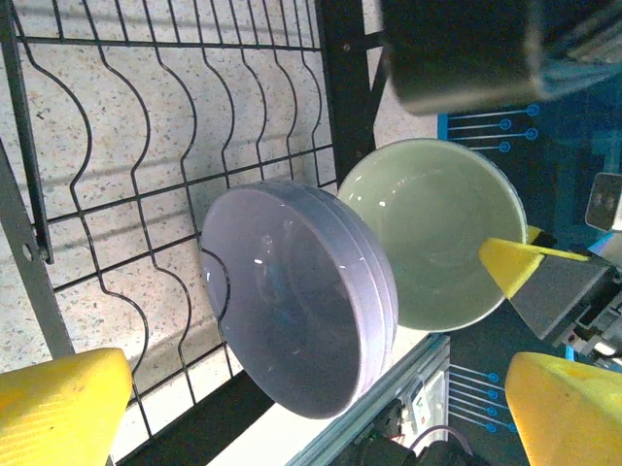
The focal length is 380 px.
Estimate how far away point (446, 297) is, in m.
0.316
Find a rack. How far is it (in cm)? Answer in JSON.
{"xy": [113, 228], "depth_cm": 24.8}
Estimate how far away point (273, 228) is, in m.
0.275
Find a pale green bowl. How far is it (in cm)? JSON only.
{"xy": [431, 196], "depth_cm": 32.1}
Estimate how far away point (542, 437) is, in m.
0.079
